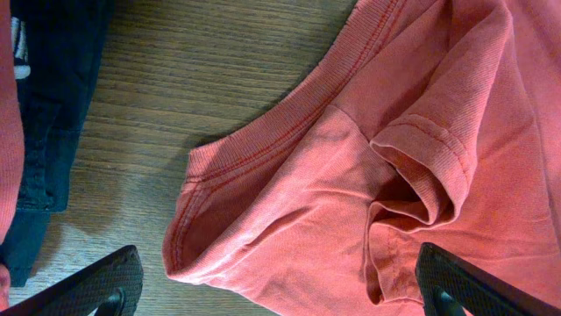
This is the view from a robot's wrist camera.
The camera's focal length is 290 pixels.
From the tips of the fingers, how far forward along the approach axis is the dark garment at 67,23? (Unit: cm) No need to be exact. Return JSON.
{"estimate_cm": 5}
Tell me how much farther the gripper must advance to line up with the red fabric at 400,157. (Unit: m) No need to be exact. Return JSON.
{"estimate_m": 0.05}
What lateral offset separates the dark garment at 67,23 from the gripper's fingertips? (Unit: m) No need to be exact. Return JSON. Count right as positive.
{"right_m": -0.08}
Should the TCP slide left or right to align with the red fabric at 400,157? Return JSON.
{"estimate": "right"}
